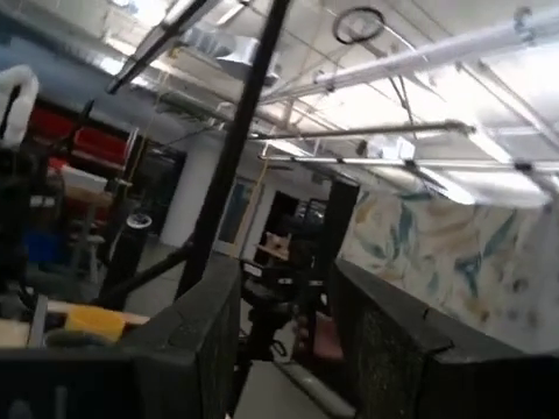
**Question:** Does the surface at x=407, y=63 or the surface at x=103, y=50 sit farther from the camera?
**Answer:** The surface at x=103, y=50.

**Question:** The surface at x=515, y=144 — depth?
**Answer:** ~349 centimetres.

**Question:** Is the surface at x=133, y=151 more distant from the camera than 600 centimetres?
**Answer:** No.

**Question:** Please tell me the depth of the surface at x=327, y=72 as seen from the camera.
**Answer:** ~347 centimetres.

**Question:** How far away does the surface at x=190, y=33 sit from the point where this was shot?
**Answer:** ~332 centimetres.

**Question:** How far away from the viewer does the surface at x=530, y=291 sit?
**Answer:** ~209 centimetres.

